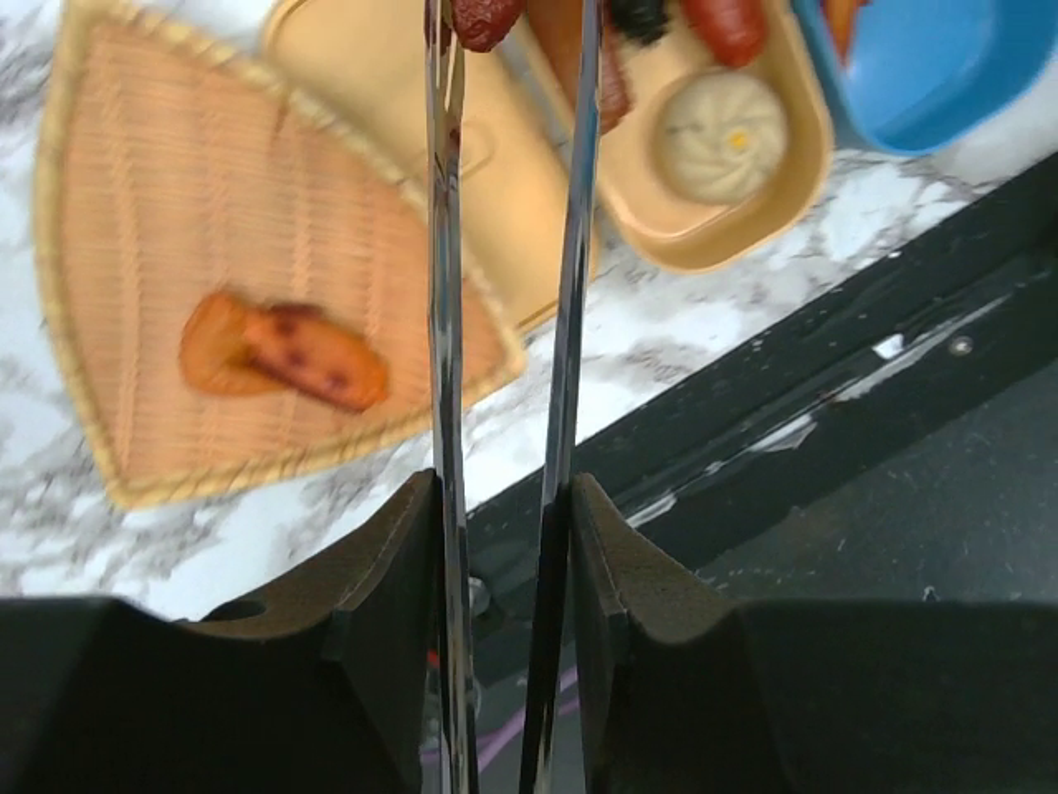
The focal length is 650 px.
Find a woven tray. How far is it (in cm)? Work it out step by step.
Position in the image: (192, 174)
Opposite edges: (229, 48), (234, 488)
Size in the image = sqrt((234 - 229)^2 + (488 - 48)^2) = 440 px
Actual size ≈ 20.4 cm
Depth = focal length * actual size / size in the image = 650 * 20.4 / 440 = 30.1 cm
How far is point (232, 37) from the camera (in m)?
0.286
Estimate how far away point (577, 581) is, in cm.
8.5
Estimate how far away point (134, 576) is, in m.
0.393
